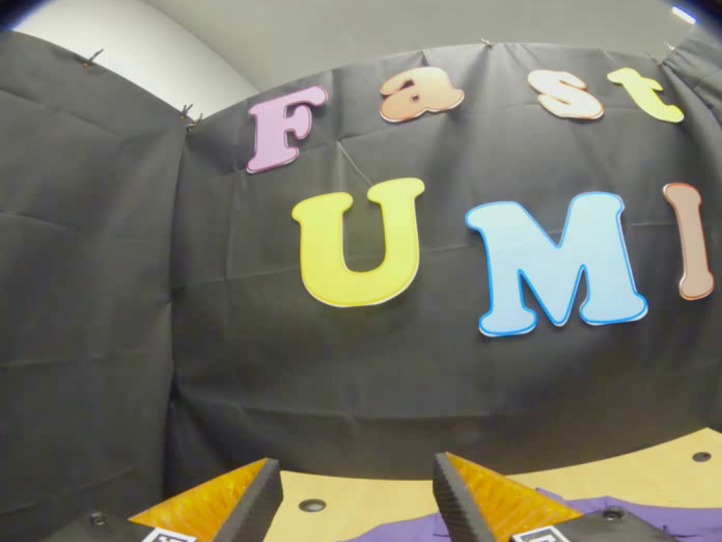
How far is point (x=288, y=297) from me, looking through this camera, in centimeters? about 86.8 cm
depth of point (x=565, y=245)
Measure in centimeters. about 64.1 cm
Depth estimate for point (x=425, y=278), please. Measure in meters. about 0.750 m
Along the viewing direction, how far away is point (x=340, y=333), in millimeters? about 785 mm
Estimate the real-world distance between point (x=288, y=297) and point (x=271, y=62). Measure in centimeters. about 294.6 cm
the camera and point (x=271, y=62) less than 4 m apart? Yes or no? yes
